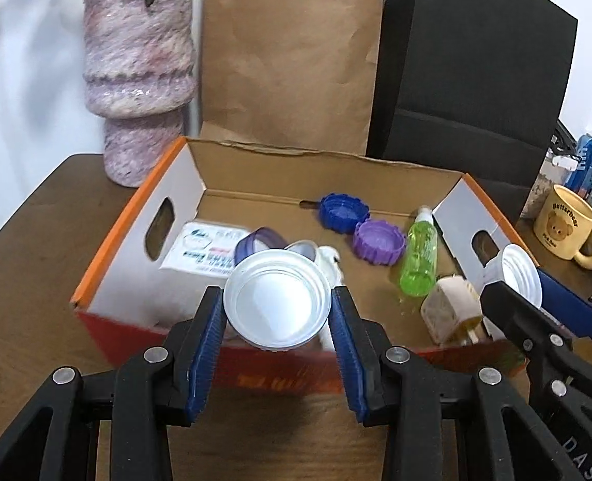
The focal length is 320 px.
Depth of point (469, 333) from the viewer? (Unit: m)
0.210
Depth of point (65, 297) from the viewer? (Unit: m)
0.209
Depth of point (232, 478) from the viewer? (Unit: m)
0.141
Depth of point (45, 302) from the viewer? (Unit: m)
0.199
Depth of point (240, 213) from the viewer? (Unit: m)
0.326
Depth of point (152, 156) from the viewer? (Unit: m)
0.319
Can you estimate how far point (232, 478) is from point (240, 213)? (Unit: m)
0.249
